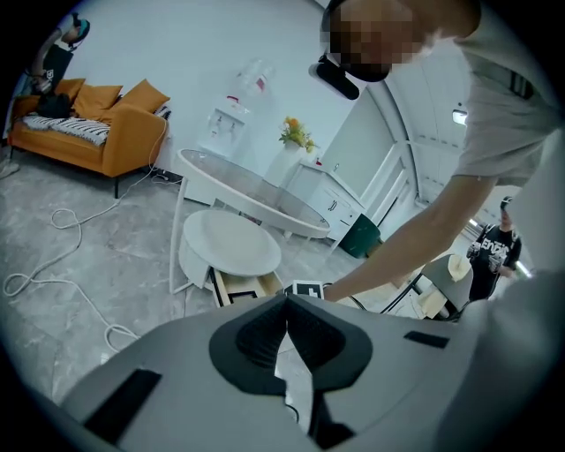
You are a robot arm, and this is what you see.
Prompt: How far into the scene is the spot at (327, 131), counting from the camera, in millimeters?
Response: about 1394 millimeters

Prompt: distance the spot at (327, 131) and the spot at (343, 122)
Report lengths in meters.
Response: about 0.305 meters

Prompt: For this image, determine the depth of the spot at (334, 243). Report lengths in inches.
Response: about 75.9 inches

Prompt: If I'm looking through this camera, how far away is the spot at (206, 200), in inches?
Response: about 40.5 inches

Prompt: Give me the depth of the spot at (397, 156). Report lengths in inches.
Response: about 85.8 inches

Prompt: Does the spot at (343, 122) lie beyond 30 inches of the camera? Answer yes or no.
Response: yes

